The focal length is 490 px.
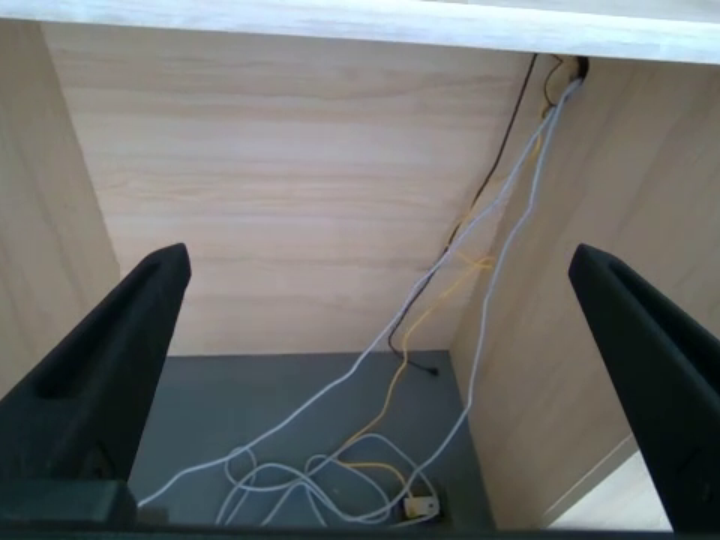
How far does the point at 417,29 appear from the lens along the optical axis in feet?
0.781

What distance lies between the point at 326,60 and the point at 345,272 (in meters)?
0.421

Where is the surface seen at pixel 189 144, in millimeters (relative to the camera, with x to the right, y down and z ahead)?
(-260, -190, 754)

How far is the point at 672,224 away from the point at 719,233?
2.30 inches

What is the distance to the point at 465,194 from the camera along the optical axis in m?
0.885

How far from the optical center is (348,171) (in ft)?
2.730

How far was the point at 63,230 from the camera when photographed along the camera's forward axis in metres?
0.671

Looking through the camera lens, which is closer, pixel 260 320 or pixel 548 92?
pixel 548 92

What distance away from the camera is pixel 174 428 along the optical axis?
3.331 ft

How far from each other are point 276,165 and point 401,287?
0.380 m

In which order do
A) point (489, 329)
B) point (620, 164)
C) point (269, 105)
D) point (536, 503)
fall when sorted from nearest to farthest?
point (620, 164), point (269, 105), point (536, 503), point (489, 329)

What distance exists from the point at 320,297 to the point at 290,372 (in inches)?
8.07

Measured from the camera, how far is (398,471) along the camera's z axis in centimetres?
101.6

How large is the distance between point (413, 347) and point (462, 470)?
29.5 centimetres

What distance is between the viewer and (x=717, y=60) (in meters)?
0.277

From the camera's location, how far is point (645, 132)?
60.2 centimetres

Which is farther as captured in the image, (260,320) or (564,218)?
(260,320)

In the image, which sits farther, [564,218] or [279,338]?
[279,338]

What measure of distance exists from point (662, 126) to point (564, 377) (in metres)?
0.378

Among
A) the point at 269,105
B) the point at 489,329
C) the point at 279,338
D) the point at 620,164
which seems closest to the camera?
the point at 620,164

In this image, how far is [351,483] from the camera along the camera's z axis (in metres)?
0.992

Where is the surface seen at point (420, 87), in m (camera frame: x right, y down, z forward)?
(0.090, -0.270, 0.747)

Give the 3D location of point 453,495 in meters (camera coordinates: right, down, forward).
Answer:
(0.191, 0.464, 1.004)
